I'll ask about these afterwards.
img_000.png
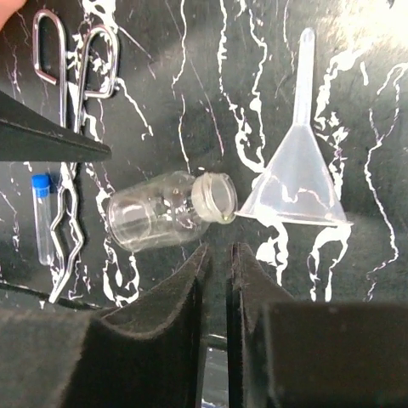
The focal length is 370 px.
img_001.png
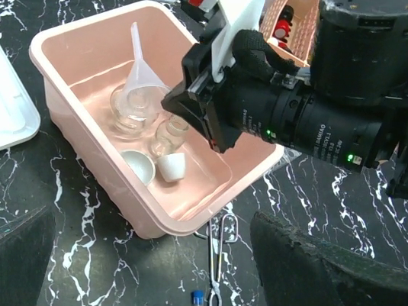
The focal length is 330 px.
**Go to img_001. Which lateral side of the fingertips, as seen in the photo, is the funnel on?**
left

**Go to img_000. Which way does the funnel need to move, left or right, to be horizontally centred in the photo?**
left

